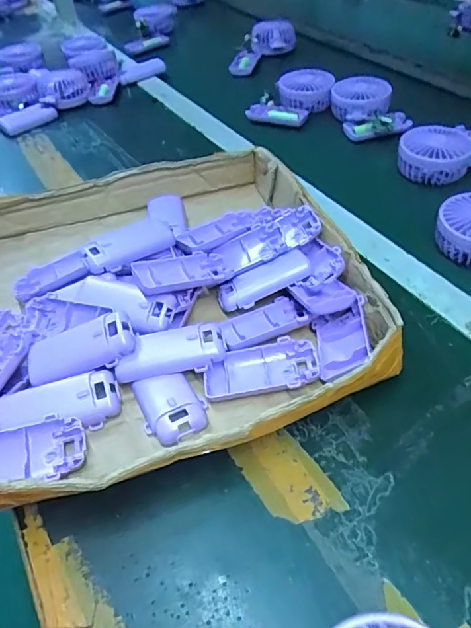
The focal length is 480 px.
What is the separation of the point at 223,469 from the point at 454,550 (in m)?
0.17

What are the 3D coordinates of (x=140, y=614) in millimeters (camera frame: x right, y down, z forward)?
(-59, 188, 301)

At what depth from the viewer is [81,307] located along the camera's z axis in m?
0.44

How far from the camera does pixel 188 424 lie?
368 mm

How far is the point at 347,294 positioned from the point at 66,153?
56.2 centimetres

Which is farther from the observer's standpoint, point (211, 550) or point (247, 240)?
point (247, 240)

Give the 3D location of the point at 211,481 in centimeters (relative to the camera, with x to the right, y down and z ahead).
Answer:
(-1.8, 12.6, 36.1)

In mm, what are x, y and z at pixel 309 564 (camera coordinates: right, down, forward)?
(48, 163, 315)

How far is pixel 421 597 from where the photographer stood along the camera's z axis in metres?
0.30

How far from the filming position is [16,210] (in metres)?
0.56

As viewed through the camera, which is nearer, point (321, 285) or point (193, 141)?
point (321, 285)

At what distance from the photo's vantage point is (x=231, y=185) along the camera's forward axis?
2.041ft

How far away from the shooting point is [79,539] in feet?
1.11

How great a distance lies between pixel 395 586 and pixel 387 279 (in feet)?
0.96

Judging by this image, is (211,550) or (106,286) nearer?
(211,550)

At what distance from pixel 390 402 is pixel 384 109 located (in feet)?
1.72

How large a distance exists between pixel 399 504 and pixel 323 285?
197 millimetres

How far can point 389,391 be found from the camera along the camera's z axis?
0.41 meters

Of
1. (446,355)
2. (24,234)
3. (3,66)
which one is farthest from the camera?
(3,66)

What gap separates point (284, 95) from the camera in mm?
798

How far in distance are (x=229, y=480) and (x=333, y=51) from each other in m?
0.95

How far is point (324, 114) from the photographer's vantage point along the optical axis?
0.81 m

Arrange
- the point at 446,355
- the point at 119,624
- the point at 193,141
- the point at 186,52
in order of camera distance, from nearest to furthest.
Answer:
the point at 119,624 → the point at 446,355 → the point at 193,141 → the point at 186,52
